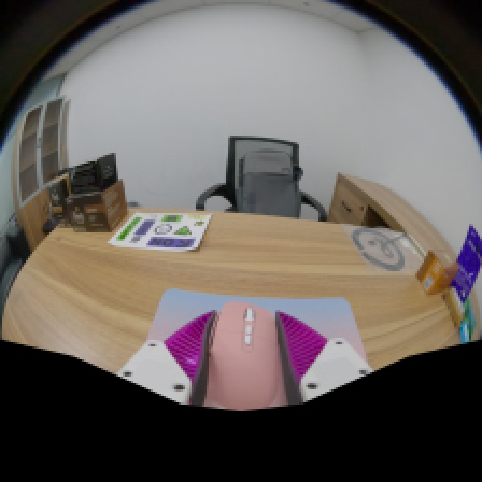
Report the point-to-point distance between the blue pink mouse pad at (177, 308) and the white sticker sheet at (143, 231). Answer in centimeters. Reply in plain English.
My estimate is 21.9cm.
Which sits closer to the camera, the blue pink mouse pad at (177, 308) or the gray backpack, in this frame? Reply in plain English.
Looks like the blue pink mouse pad.
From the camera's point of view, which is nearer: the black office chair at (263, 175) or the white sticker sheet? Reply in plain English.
It looks like the white sticker sheet is nearer.
